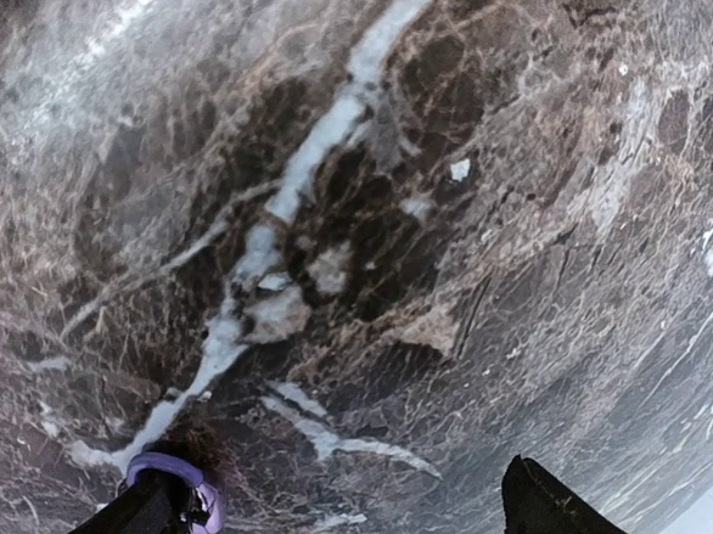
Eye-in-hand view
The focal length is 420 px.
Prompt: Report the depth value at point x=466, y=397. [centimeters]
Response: That's 10.5 cm.

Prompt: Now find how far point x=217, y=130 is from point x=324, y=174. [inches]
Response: I get 0.8 in.

